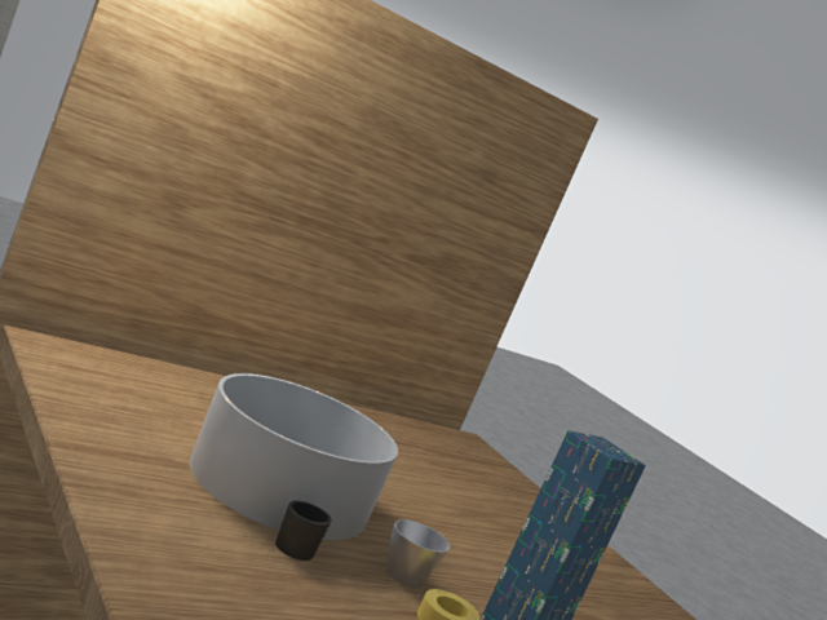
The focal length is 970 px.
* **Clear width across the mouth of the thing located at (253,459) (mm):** 190 mm
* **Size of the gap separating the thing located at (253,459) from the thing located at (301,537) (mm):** 8 mm
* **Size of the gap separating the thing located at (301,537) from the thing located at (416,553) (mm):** 65 mm
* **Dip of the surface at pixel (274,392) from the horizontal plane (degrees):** 90 deg
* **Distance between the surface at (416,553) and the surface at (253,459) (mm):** 177 mm
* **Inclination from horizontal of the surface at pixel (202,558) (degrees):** 0 deg
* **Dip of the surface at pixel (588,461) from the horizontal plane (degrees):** 90 deg
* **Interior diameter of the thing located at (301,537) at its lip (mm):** 36 mm
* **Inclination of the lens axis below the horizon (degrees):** 9 deg
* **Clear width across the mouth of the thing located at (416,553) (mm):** 55 mm
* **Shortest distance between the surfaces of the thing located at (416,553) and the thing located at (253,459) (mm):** 41 mm
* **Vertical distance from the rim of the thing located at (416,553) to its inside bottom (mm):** 43 mm
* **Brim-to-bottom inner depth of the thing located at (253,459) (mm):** 81 mm
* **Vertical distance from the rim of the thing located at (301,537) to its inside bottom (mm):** 33 mm
